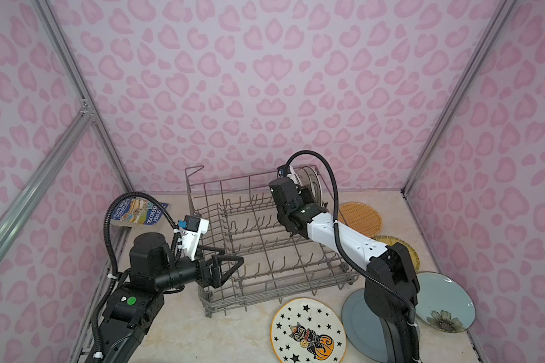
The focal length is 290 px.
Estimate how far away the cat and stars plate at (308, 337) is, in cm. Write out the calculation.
Edge pixels: (270, 337), (347, 337)
Actual size ≈ 22.2 cm
Size in pixels = 347 - 270 = 77 px
Depth = focal length * actual size / size in pixels = 290 * 22.2 / 77 = 83.6 cm
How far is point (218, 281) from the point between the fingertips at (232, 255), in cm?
10.1
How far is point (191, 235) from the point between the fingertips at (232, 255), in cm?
11.7
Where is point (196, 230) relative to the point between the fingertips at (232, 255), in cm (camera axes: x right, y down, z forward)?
-7.2, -6.2, -6.9
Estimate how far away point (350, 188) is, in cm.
126.2
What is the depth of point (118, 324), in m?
0.479
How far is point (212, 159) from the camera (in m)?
1.137
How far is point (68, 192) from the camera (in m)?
0.875
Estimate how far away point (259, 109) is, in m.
0.992
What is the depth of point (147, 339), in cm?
85.0
